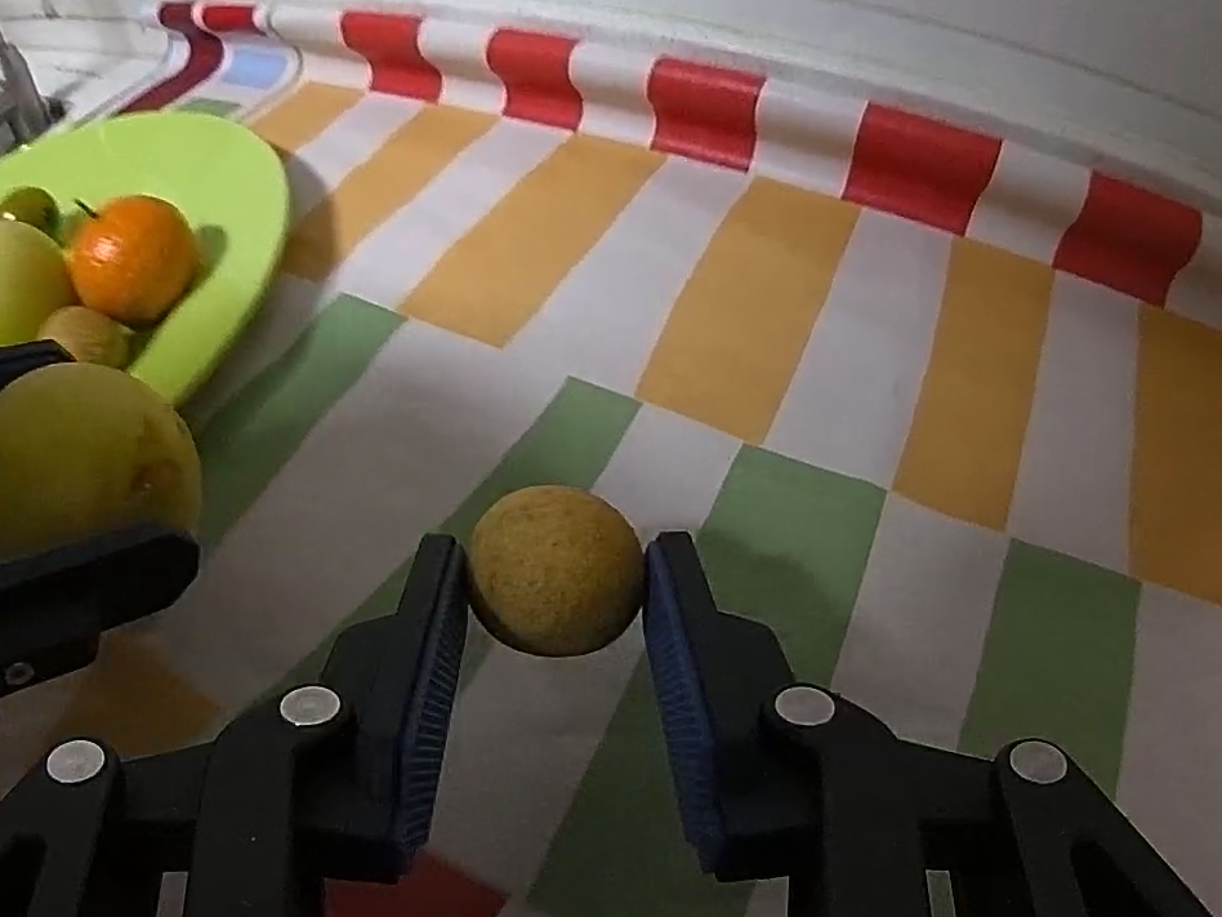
the small round tan fruit at (553,571) width across: 0.026 m
sensor-to-small round tan fruit at (553,571) distance: 0.108 m
farther target (the plate at (232,204), the large fruit at (77,459)): the plate
